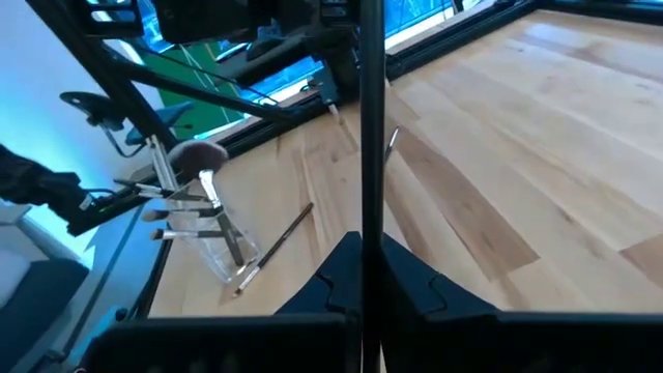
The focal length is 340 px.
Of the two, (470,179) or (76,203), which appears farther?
(76,203)

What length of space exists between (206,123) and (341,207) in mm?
2194

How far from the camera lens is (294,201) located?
0.456 metres

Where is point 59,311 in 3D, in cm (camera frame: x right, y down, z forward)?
(-103.4, 46.3, 122.8)

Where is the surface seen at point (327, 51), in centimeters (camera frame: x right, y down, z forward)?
(-1.8, -24.1, 59.4)

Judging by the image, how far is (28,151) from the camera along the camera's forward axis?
236.1 cm

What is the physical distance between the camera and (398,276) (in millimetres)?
74

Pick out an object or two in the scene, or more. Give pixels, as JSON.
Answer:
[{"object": "thin dark brush", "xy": [391, 144]}]

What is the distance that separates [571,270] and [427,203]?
0.141 m

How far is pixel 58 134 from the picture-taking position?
2.510 m

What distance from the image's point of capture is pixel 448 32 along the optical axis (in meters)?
0.651

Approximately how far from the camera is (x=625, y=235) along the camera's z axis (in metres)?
0.246

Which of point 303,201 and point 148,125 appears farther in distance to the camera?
point 148,125

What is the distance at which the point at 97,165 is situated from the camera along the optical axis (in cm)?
272.4

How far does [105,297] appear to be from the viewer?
1950 millimetres

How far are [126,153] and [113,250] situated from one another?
2.550 feet

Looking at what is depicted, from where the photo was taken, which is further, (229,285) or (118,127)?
(118,127)

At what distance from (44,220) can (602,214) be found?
1.854m
